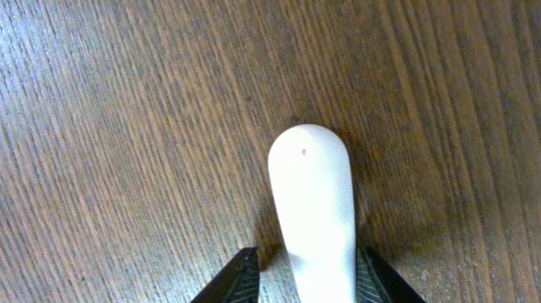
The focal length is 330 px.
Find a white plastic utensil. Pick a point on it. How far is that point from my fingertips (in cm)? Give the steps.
Where the fingertips would meet: pixel (306, 264), depth ≈ 9.5 cm
White plastic utensil: pixel (310, 168), depth ≈ 8.6 cm
Ahead = object depth - fingertip depth = 8.6 - 9.5 = -0.9 cm
Right of the fingertips ≈ 0.1 cm
Down from the fingertips ≈ -2.9 cm
Distance = √(ahead² + right² + down²) = √((-0.9)² + 0.1² + (-2.9)²) = 3.0 cm
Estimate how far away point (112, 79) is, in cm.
9.3
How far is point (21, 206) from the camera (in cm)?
10.2
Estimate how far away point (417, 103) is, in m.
0.09
